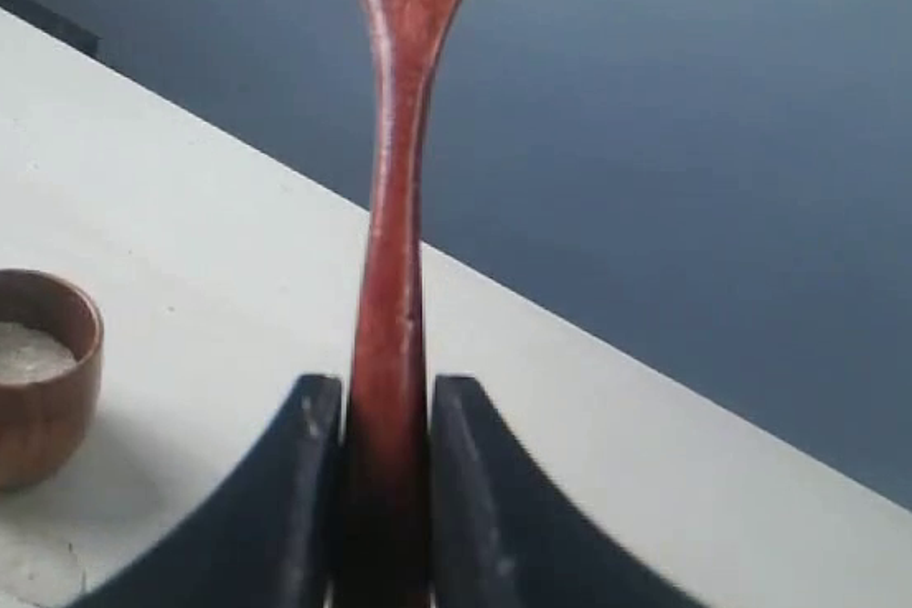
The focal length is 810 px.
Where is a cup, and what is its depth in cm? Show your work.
Position in the image: (4, 399)
Endpoints: (5, 269), (5, 490)
Size in pixels = 490 - 269 = 221 px
Actual size: about 9.3 cm
Depth = focal length * actual size / size in pixels = 810 * 9.3 / 221 = 34.1 cm
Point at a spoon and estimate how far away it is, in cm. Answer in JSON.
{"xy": [391, 219], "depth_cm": 11.6}
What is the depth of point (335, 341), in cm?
51.2
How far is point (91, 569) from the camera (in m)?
0.350
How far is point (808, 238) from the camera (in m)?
0.781
